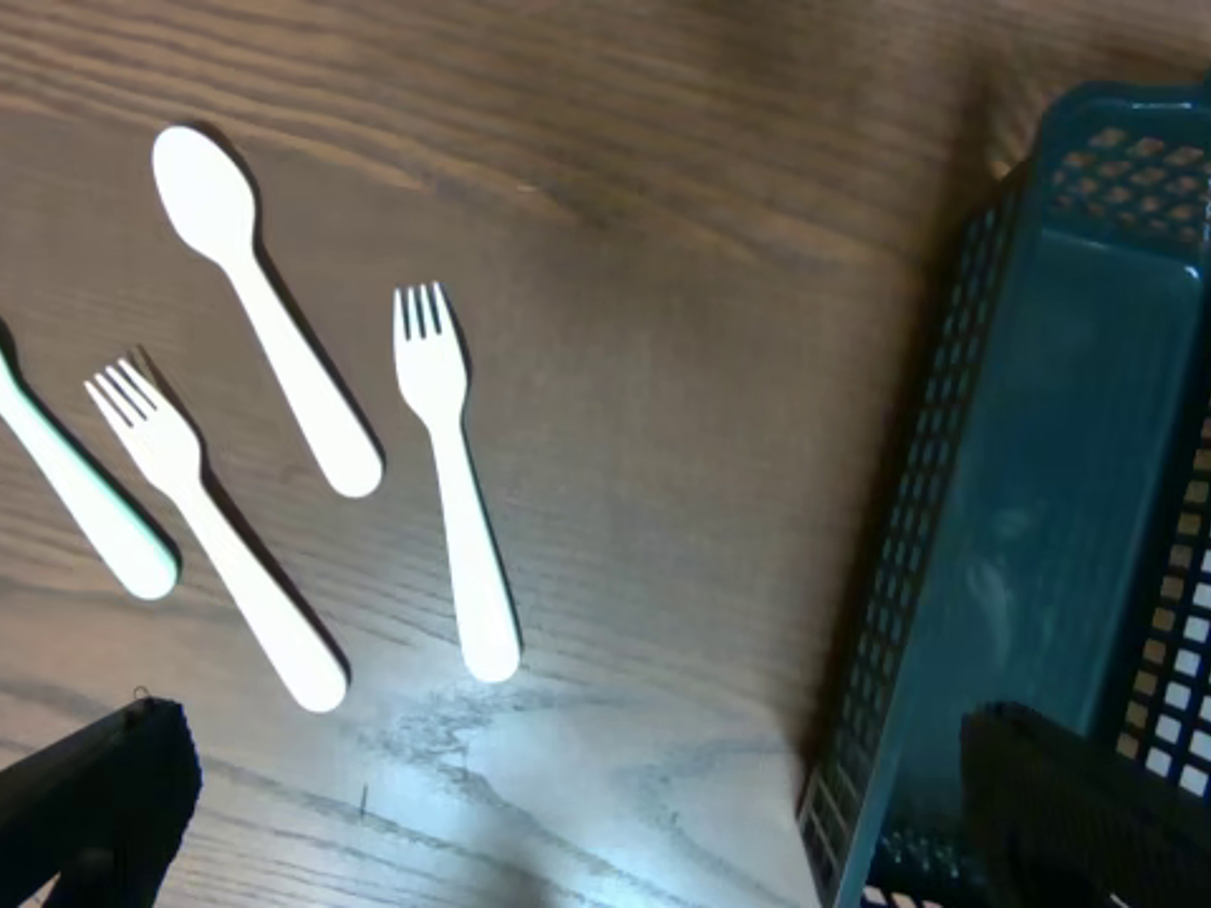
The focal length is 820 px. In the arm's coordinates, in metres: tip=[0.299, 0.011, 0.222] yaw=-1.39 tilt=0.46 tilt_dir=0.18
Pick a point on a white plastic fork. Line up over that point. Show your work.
White plastic fork: pixel (157, 432)
Where the gripper would land: (561, 544)
Error right in the picture ≈ -0.163 m
Error up in the picture ≈ 0.043 m
Picture right, in the arm's axes = (cos(yaw), sin(yaw)) = (cos(-1.39), sin(-1.39)) = (0.180, -0.984)
Picture up, in the arm's axes = (-sin(yaw), cos(yaw)) = (0.984, 0.180)
Move = error right × picture right + error up × picture up = -0.163 × (0.180, -0.984) + 0.043 × (0.984, 0.180) = (0.013, 0.168) m
Target = tip + move = (0.299, 0.011) + (0.013, 0.168) = (0.312, 0.179) m
Distance to move = √(0.013² + 0.168²) = 0.169 m
Already lined up (within 0.02 m)? 0.169 ≥ 0.02, so no
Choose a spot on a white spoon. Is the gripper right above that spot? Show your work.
White spoon: pixel (208, 192)
Where the gripper would land: (561, 544)
Error right in the picture ≈ -0.141 m
Error up in the picture ≈ 0.139 m
Picture right, in the arm's axes = (cos(yaw), sin(yaw)) = (cos(-1.39), sin(-1.39)) = (0.180, -0.984)
Picture up, in the arm's axes = (-sin(yaw), cos(yaw)) = (0.984, 0.180)
Move = error right × picture right + error up × picture up = -0.141 × (0.180, -0.984) + 0.139 × (0.984, 0.180) = (0.111, 0.164) m
Target = tip + move = (0.299, 0.011) + (0.111, 0.164) = (0.410, 0.175) m
Distance to move = √(0.111² + 0.164²) = 0.198 m
Lined up (within 0.02 m)? 0.198 ≥ 0.02, so no
